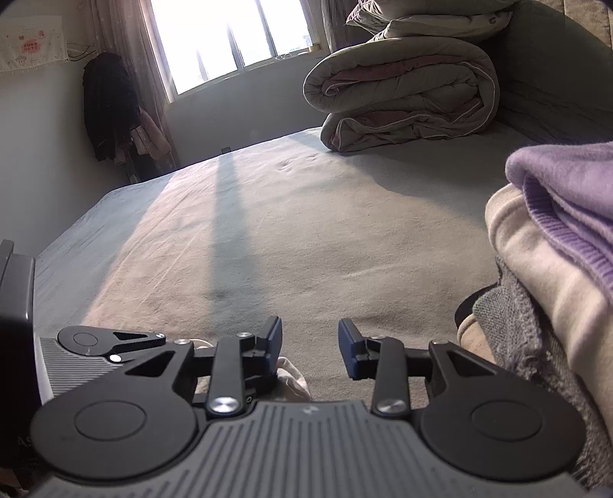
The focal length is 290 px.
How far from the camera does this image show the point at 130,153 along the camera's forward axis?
2043 mm

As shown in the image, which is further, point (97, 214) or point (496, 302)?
point (97, 214)

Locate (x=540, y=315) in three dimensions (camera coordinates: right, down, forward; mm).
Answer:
(79, 21, 72)

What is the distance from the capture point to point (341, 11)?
1.43m

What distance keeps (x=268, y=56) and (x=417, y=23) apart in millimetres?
1924

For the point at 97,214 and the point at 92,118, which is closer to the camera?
the point at 97,214

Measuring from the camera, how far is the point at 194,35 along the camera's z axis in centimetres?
179.4

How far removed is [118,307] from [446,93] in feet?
2.65

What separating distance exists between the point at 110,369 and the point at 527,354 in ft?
0.63

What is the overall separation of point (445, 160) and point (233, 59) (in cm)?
224.6

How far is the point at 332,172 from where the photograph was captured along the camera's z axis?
0.57 meters

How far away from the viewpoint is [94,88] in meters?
1.58

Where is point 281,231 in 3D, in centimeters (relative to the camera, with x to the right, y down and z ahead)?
(-3.8, -3.2, 40.3)

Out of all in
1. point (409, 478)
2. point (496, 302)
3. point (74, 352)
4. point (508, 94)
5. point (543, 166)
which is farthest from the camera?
point (508, 94)

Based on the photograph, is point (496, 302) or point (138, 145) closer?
point (496, 302)

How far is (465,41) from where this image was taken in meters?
0.48

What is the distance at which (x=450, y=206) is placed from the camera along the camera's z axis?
331mm

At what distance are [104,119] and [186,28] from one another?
1065 millimetres

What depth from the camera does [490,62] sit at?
479 millimetres

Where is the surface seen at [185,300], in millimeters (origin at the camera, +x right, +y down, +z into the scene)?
(-151, 57, 326)

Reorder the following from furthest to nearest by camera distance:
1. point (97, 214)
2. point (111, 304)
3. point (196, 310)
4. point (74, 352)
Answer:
point (97, 214), point (111, 304), point (196, 310), point (74, 352)

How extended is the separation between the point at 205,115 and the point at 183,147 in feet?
1.18

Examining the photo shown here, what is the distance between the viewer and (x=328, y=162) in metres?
0.63
